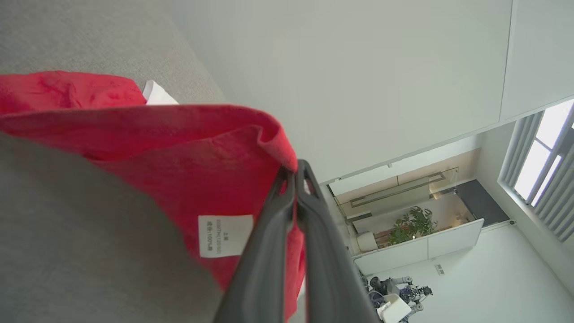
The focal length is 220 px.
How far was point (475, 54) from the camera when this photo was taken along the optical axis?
27.75 inches

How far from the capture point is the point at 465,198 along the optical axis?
11.140 ft

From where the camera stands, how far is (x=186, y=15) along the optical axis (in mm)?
611

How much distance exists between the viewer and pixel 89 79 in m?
0.185

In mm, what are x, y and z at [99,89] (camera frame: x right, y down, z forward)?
(-168, -59, 189)

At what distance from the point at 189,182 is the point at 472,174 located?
4525mm

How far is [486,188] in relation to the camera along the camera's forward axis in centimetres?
329.4

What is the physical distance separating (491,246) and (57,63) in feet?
13.802

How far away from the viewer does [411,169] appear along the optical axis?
133.29 inches

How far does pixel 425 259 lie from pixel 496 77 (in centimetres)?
316.3

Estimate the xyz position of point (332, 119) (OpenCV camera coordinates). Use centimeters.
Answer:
(17.2, -13.7, 83.6)

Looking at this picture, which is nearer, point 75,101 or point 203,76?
point 75,101

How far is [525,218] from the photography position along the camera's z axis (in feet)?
8.778

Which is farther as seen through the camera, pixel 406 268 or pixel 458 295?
pixel 406 268

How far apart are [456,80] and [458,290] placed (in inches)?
125.72

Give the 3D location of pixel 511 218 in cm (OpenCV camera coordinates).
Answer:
(315.5, 88.3, 292.4)

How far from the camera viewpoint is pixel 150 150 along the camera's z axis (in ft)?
0.474

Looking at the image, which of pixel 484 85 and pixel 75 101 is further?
pixel 484 85

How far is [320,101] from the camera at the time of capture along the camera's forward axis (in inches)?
31.11

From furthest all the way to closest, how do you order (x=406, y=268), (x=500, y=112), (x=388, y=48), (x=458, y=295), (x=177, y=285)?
1. (x=406, y=268)
2. (x=458, y=295)
3. (x=500, y=112)
4. (x=388, y=48)
5. (x=177, y=285)

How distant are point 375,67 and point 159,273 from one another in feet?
2.557

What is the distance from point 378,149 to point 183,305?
34.92 inches

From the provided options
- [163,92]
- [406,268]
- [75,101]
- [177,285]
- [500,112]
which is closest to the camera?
[75,101]
